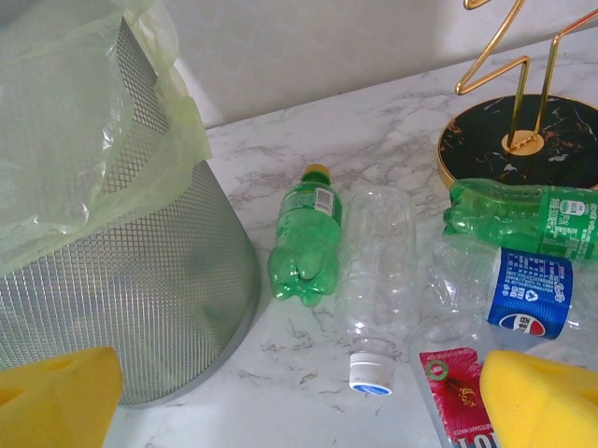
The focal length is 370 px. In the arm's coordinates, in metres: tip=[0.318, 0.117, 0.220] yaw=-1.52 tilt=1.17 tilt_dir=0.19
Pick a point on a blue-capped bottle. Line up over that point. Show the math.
Blue-capped bottle: pixel (536, 294)
Where the gripper would land: below the image
Offset right in the image: about 0.108 m
Offset up in the image: about 0.088 m
Image right, in the arm's axes = (cos(yaw), sin(yaw)) = (cos(-1.52), sin(-1.52)) = (0.051, -0.999)
Image up, in the arm's axes = (-sin(yaw), cos(yaw)) = (0.999, 0.051)
Move = offset right * image right + offset up * image up = 0.108 * (0.051, -0.999) + 0.088 * (0.999, 0.051) = (0.093, -0.103) m
Goal = tip + move = (0.318, 0.117) + (0.093, -0.103) = (0.411, 0.014) m
Distance to move = sqrt(0.093^2 + (-0.103)^2) = 0.139 m
Lined up before moving (within 0.02 m)? 0.139 >= 0.02, so no
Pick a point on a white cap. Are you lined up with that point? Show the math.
White cap: pixel (370, 369)
Where the gripper would land: below the image
Offset right in the image: about -0.004 m
Offset up in the image: about 0.056 m
Image right, in the arm's axes = (cos(yaw), sin(yaw)) = (cos(-1.52), sin(-1.52)) = (0.051, -0.999)
Image up, in the arm's axes = (-sin(yaw), cos(yaw)) = (0.999, 0.051)
Move = offset right * image right + offset up * image up = -0.004 * (0.051, -0.999) + 0.056 * (0.999, 0.051) = (0.056, 0.007) m
Goal = tip + move = (0.318, 0.117) + (0.056, 0.007) = (0.374, 0.124) m
Distance to move = sqrt(0.056^2 + 0.007^2) = 0.056 m
Lined up (within 0.02 m)? 0.056 >= 0.02, so no
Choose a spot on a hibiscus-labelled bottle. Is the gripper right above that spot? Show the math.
Hibiscus-labelled bottle: pixel (447, 361)
Where the gripper would land: below the image
Offset right in the image: about 0.045 m
Offset up in the image: about 0.054 m
Image right, in the arm's axes = (cos(yaw), sin(yaw)) = (cos(-1.52), sin(-1.52)) = (0.051, -0.999)
Image up, in the arm's axes = (-sin(yaw), cos(yaw)) = (0.999, 0.051)
Move = offset right * image right + offset up * image up = 0.045 * (0.051, -0.999) + 0.054 * (0.999, 0.051) = (0.056, -0.042) m
Goal = tip + move = (0.318, 0.117) + (0.056, -0.042) = (0.374, 0.075) m
Distance to move = sqrt(0.056^2 + (-0.042)^2) = 0.070 m
Lined up (within 0.02 m)? 0.070 >= 0.02, so no
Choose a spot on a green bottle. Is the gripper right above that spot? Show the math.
Green bottle: pixel (304, 260)
Where the gripper would land: below the image
Offset right in the image: about -0.045 m
Offset up in the image: about 0.142 m
Image right, in the arm's axes = (cos(yaw), sin(yaw)) = (cos(-1.52), sin(-1.52)) = (0.051, -0.999)
Image up, in the arm's axes = (-sin(yaw), cos(yaw)) = (0.999, 0.051)
Move = offset right * image right + offset up * image up = -0.045 * (0.051, -0.999) + 0.142 * (0.999, 0.051) = (0.140, 0.052) m
Goal = tip + move = (0.318, 0.117) + (0.140, 0.052) = (0.458, 0.169) m
Distance to move = sqrt(0.140^2 + 0.052^2) = 0.149 m
Lined up (within 0.02 m)? 0.149 >= 0.02, so no
